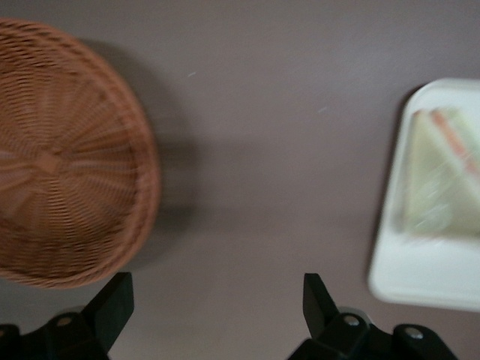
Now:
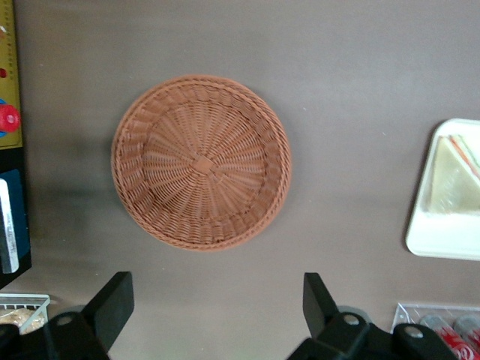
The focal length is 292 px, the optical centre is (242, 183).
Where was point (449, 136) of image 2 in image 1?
[432, 111]
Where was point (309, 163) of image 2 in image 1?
[208, 158]
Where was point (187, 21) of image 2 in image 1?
out of view
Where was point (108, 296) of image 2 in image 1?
on the gripper
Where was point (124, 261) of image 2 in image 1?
out of view
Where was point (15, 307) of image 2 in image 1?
out of view
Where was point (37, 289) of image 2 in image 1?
out of view
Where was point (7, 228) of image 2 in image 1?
out of view
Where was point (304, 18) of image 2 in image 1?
out of view
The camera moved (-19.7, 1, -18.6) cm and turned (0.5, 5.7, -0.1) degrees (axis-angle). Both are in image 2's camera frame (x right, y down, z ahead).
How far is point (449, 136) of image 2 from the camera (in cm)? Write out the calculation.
In image 1: (432, 111)
Lens distortion: small
With the camera's turn undone = (432, 111) rotated by (-0.5, -5.7, 0.1) degrees = (393, 118)
Disparity in x = 393 - 449 = -56 px
Pixels from centre = 393 - 242 = 151 px
Depth = (focal length * move right - pixels from centre * move ahead) / disparity = (292 * (-19.7) - 151 * (-18.6)) / (-56) = (-5752.4 - (-2808.6)) / (-56) = -2943.8 / (-56) = 52.6 cm
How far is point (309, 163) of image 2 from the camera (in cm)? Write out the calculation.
In image 1: (208, 158)
Lens distortion: small
With the camera's turn undone = (208, 158) rotated by (-0.5, -5.7, 0.1) degrees = (178, 160)
Disparity in x = 178 - 309 = -131 px
Pixels from centre = 178 - 242 = -64 px
Depth = (focal length * move right - pixels from centre * move ahead) / disparity = (292 * (-19.7) - (-64) * (-18.6)) / (-131) = (-5752.4 - 1190.4) / (-131) = -6942.8 / (-131) = 53.0 cm
